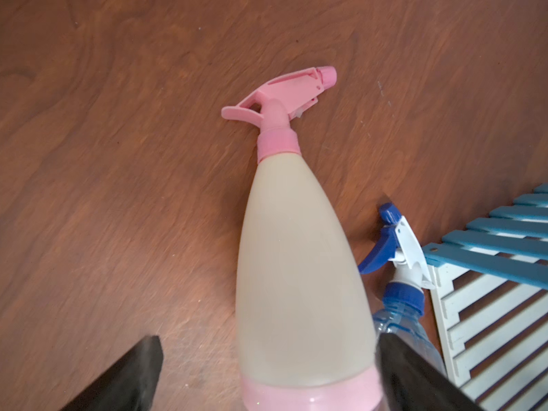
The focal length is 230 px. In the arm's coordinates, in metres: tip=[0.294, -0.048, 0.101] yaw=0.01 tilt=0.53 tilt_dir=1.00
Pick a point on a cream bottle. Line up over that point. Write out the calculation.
Cream bottle: pixel (303, 284)
Spot straight below the gripper: (259, 320)
Error right in the picture ≈ 0.021 m
Error up in the picture ≈ 0.016 m
Picture right, in the arm's axes = (cos(yaw), sin(yaw)) = (cos(0.01), sin(0.01)) = (1.000, 0.010)
Picture up, in the arm's axes = (-sin(yaw), cos(yaw)) = (-0.010, 1.000)
Move = error right * picture right + error up * picture up = 0.021 * (1.000, 0.010) + 0.016 * (-0.010, 1.000) = (0.021, 0.016) m
Target = tip + move = (0.294, -0.048) + (0.021, 0.016) = (0.315, -0.032) m
Distance to move = sqrt(0.021^2 + 0.016^2) = 0.026 m
Lined up before the move (within 0.02 m)? 0.026 >= 0.02, so no
